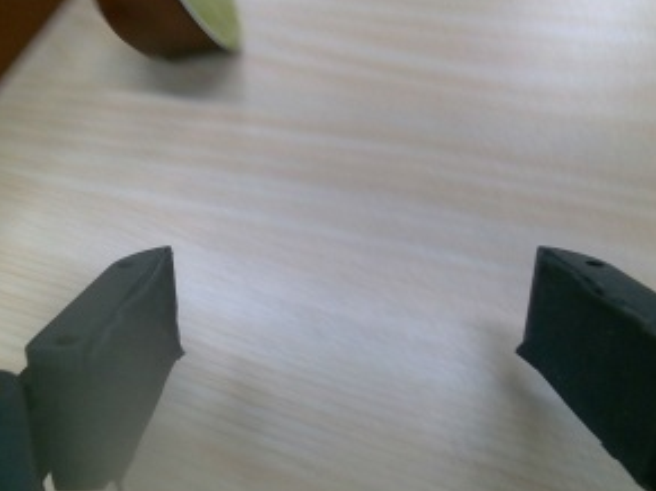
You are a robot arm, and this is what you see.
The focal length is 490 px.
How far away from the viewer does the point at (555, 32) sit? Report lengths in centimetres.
around 18 cm
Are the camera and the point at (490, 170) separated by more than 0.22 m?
no
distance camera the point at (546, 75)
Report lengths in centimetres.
around 17 cm
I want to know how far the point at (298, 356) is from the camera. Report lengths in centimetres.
around 13 cm
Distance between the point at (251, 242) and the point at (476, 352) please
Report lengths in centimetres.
around 7 cm
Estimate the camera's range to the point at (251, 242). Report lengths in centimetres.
around 15 cm
